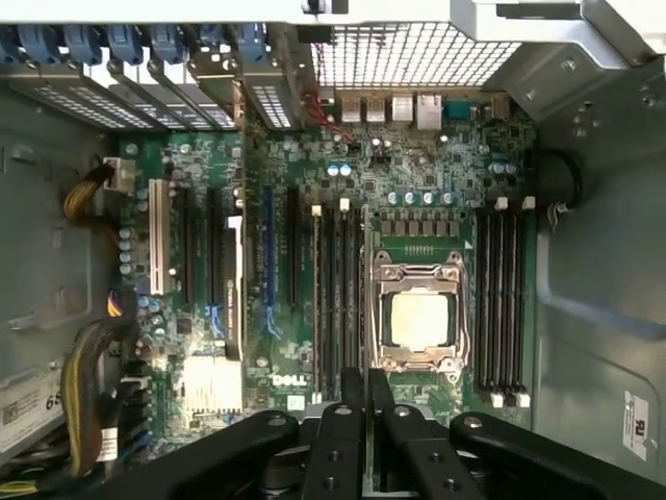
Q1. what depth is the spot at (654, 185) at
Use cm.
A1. Around 19.1 cm.

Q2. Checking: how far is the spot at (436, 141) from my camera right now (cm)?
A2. The depth is 31.1 cm.

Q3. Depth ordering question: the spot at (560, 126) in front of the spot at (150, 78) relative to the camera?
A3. No

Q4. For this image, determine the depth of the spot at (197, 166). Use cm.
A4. About 31.5 cm.

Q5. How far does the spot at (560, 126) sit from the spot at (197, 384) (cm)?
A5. 32.1 cm or so.

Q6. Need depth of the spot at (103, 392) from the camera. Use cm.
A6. The depth is 30.4 cm.

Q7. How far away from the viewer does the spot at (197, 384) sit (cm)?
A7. Roughly 31.3 cm from the viewpoint.

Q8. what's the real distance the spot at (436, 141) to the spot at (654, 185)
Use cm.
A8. Roughly 15.0 cm in a straight line.

